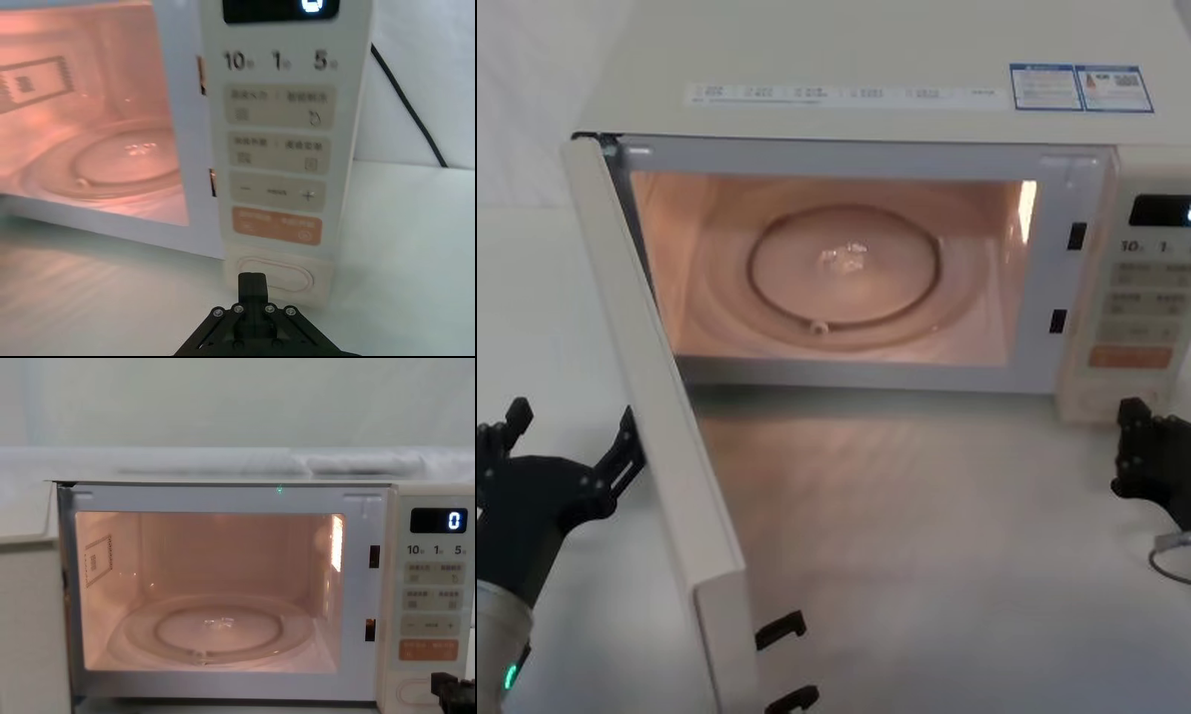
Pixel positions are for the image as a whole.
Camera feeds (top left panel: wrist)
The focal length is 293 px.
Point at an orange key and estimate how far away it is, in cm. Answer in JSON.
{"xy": [277, 225], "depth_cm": 19.1}
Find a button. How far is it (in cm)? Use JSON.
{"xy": [276, 274], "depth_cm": 21.4}
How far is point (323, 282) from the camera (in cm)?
20.5
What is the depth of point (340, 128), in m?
0.149
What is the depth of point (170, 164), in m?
0.358
